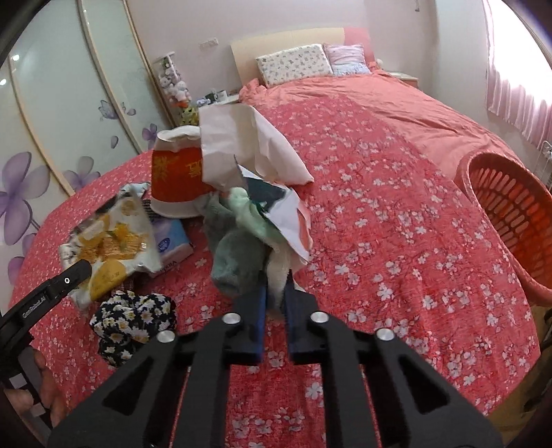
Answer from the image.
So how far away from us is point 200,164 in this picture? 17.6 centimeters
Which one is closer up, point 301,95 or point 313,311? point 313,311
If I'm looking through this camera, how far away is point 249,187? 12.2 centimeters
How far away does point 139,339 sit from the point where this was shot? 9.6 centimeters
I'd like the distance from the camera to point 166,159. 16.5 centimeters
